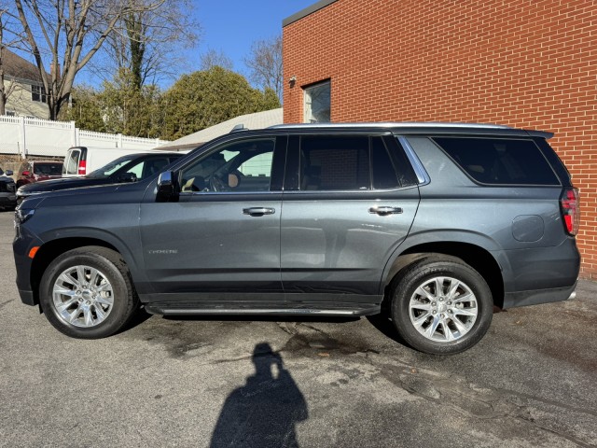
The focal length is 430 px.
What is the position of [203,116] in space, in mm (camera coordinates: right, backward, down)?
(-7390, -33250, -8410)

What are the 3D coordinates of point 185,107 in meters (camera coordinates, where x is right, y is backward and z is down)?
(-8.51, -32.00, -8.72)

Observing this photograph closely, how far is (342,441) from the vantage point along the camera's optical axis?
2.51m

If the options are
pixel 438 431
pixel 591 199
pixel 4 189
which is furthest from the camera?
pixel 4 189

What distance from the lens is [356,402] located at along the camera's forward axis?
9.59ft

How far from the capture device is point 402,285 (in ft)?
12.0

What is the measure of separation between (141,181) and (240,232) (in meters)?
1.05

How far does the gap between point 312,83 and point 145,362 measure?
8.34m

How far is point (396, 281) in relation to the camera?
3.71 metres

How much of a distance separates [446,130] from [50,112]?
29.2m

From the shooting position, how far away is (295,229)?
11.9ft

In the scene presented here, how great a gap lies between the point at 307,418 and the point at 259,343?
121 centimetres

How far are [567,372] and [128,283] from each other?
148 inches

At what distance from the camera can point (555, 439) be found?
2.56 m

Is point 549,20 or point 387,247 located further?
point 549,20

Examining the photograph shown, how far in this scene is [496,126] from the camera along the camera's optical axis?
385 centimetres

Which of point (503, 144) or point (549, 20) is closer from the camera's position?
point (503, 144)

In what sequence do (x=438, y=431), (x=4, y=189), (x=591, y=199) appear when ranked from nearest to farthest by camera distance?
(x=438, y=431)
(x=591, y=199)
(x=4, y=189)

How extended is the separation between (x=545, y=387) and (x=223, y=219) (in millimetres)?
2829

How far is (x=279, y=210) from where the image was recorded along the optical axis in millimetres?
3652

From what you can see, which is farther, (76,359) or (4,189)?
(4,189)

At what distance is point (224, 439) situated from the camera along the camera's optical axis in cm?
253

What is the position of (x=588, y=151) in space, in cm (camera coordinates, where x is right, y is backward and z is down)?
(402, -592, -100)
